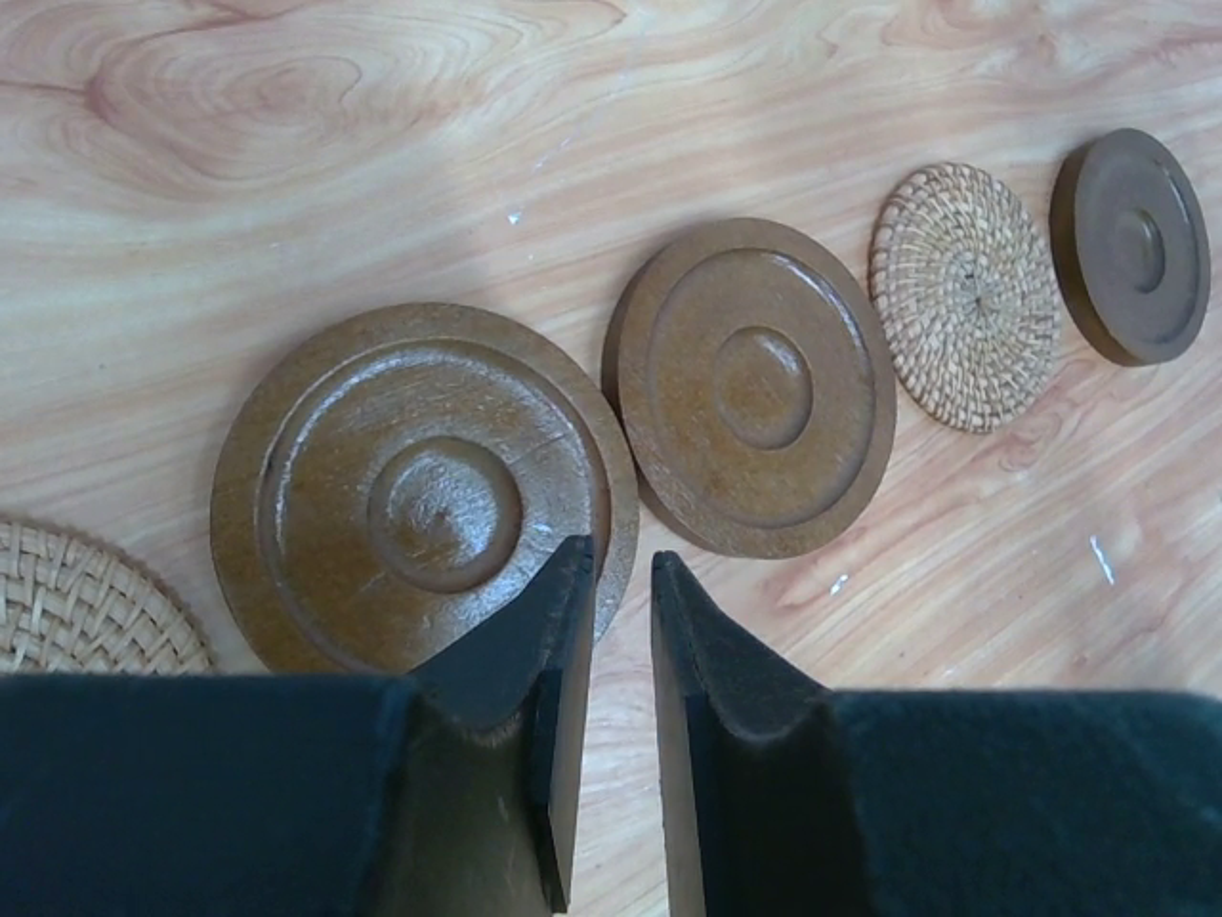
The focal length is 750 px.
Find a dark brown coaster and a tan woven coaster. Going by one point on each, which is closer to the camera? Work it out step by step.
Dark brown coaster: pixel (409, 467), depth ≈ 19.1 cm
Tan woven coaster: pixel (965, 295), depth ≈ 29.1 cm
Depths: 19.1 < 29.1
Closer to the camera: dark brown coaster
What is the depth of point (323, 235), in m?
0.190
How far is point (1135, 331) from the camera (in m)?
0.336
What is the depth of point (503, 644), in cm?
9.0
